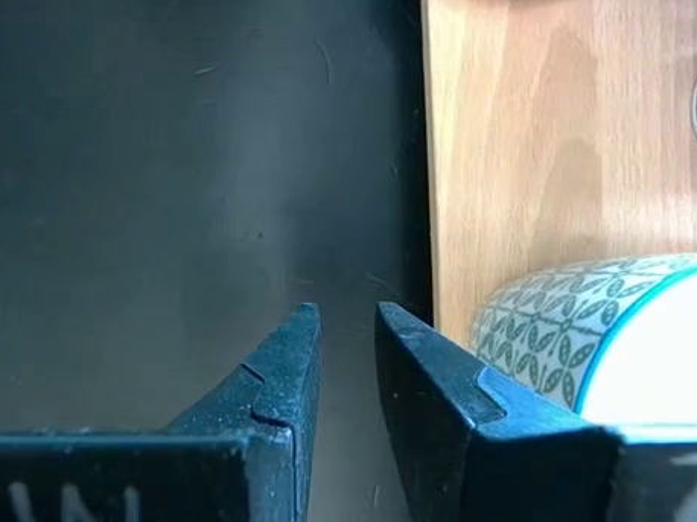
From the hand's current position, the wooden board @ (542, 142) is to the right.
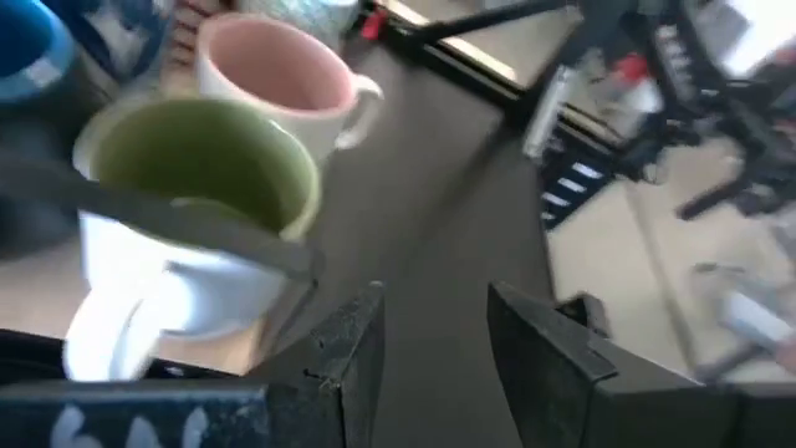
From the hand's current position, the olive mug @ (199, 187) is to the left.
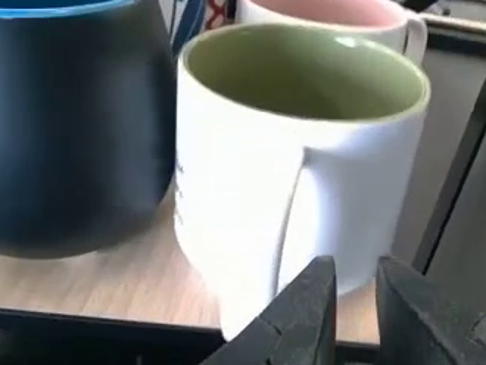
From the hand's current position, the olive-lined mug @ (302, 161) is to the left.
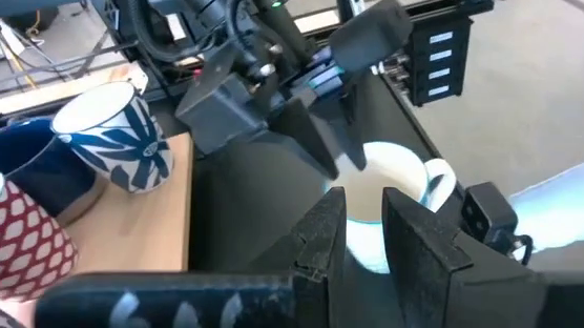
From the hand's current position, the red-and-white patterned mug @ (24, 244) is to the left.
